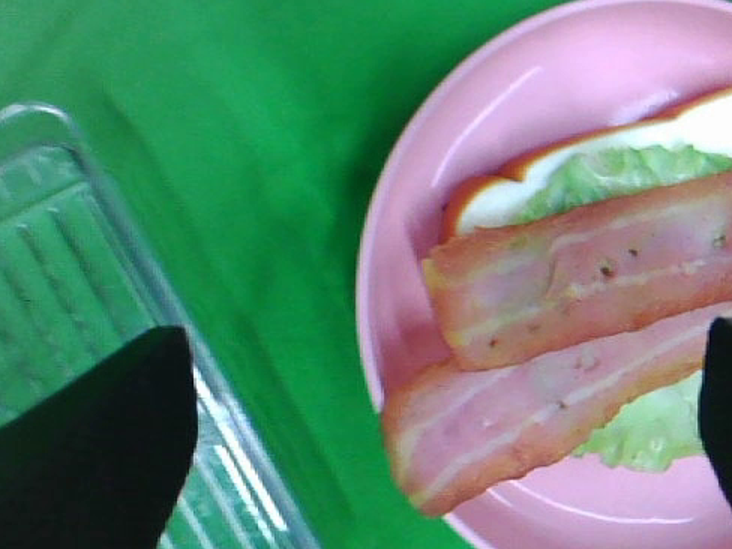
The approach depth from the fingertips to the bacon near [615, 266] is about 0.12 m.
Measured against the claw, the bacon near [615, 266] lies right.
